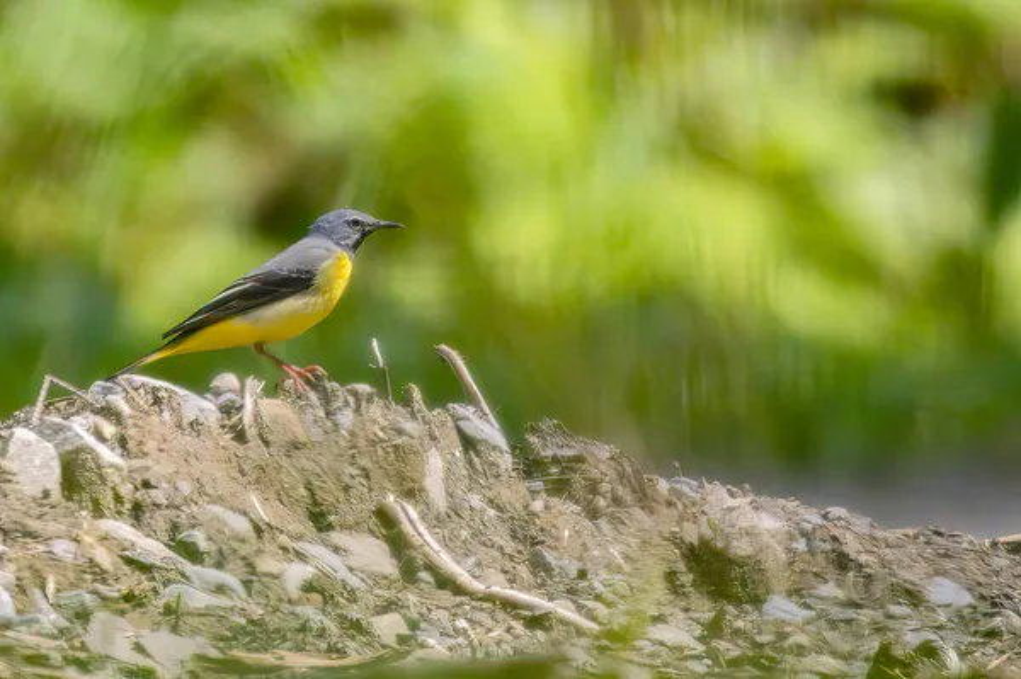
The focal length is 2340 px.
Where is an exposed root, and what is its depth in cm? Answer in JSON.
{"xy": [462, 574], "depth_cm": 104.1}
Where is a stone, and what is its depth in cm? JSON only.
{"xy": [176, 402], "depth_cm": 114.0}
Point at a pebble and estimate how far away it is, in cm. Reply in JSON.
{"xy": [140, 543], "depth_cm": 102.1}
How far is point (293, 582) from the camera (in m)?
1.011
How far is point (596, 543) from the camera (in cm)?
110.5
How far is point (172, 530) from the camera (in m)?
1.038
